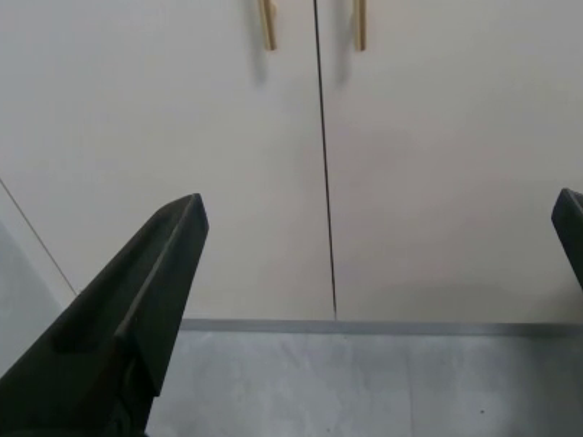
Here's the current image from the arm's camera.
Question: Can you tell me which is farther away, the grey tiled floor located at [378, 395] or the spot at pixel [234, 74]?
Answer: the grey tiled floor located at [378, 395]

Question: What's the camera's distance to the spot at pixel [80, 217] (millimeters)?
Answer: about 660 millimeters

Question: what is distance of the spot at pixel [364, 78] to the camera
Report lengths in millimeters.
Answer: about 478 millimeters

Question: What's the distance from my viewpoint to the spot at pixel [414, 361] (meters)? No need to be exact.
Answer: about 0.83 meters

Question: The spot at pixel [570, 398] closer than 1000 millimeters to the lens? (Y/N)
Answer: Y

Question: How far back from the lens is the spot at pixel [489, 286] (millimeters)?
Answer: about 675 millimeters

